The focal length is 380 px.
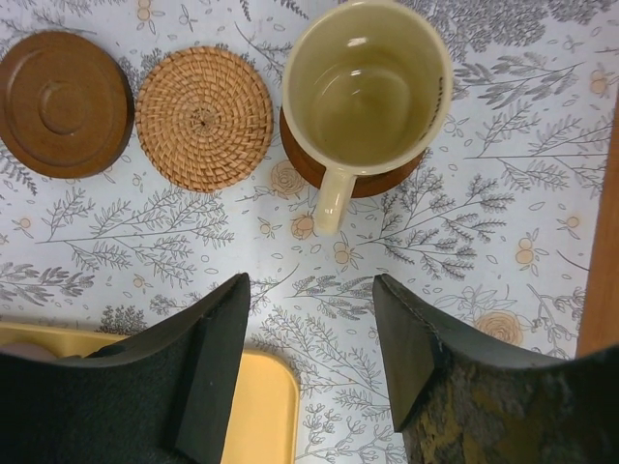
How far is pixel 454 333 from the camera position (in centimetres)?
8.7

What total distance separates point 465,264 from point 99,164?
0.29 meters

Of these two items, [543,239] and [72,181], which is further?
[72,181]

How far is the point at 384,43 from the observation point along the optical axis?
20.2 centimetres

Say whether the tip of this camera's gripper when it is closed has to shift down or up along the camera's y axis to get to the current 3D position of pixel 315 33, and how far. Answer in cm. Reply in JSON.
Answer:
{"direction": "up", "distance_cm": 11.6}

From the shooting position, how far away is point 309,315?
30.5cm

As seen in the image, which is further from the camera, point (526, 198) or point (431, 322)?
point (526, 198)

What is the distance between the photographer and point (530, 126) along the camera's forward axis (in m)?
0.27

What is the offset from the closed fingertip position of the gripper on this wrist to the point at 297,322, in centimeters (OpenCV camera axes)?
(-1.2, 5.1, 15.7)

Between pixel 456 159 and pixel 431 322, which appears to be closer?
pixel 431 322

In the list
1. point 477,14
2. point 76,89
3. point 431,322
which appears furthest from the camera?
point 76,89

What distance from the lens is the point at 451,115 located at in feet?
0.91

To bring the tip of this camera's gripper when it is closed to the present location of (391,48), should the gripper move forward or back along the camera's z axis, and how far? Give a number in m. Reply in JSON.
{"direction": "forward", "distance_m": 0.055}

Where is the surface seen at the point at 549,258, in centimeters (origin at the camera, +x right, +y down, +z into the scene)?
(18.0, 1.7, 28.5)

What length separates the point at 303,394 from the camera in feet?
1.03

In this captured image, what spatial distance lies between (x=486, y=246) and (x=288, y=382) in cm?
19.0

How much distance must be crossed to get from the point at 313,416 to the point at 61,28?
368 millimetres

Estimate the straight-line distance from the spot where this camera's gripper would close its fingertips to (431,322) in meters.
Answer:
0.06

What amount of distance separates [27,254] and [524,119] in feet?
1.35

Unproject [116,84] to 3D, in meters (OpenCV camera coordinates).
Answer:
(-0.147, -0.114, 0.281)

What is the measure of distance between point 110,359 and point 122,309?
0.920 feet

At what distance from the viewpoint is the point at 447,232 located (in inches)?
11.34

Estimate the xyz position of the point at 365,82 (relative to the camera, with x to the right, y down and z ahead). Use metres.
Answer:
(0.037, -0.108, 0.266)

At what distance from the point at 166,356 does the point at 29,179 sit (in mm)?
320

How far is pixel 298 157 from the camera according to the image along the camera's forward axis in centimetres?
27.7

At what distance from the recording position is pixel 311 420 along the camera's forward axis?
317mm

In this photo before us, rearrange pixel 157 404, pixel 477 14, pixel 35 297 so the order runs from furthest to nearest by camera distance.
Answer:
1. pixel 35 297
2. pixel 477 14
3. pixel 157 404
